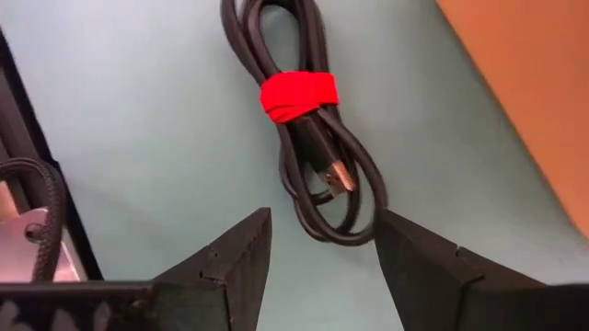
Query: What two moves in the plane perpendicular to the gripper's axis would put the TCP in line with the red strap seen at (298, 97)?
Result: It's 1.0 cm to the left and 4.2 cm up.
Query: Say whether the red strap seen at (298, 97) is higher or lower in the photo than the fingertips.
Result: The red strap seen at (298, 97) is higher in the photo.
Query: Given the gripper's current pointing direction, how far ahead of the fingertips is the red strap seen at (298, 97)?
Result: Roughly 2.3 cm ahead of the tips.
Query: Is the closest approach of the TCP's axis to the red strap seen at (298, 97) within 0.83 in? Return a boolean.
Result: false
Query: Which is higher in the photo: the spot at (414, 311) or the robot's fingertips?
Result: The robot's fingertips are higher in the photo.
